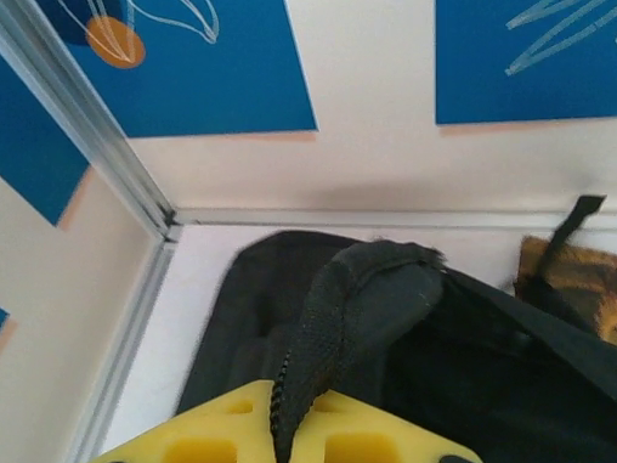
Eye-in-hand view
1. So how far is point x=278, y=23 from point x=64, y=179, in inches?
It comes to 12.1 inches.
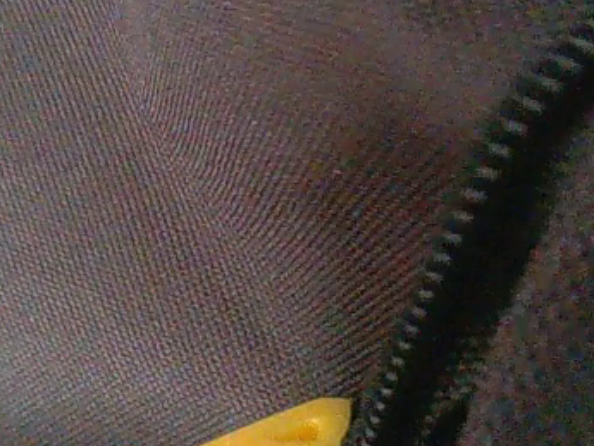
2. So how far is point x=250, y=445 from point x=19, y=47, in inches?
It comes to 5.9 inches.
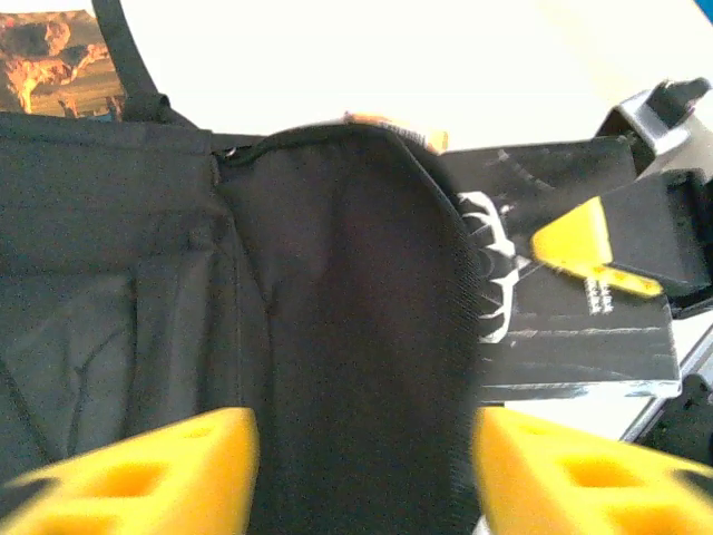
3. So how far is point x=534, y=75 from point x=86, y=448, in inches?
It comes to 24.8 inches.
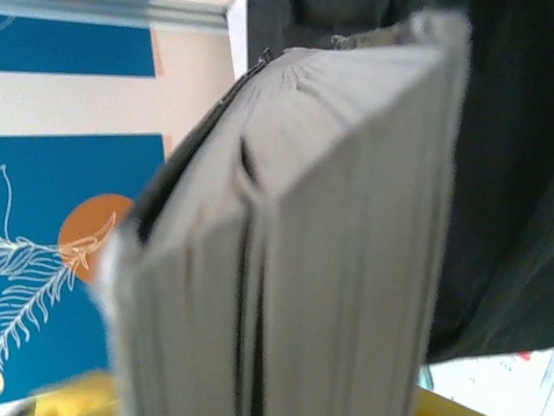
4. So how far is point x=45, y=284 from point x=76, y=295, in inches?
It comes to 1.9 inches.
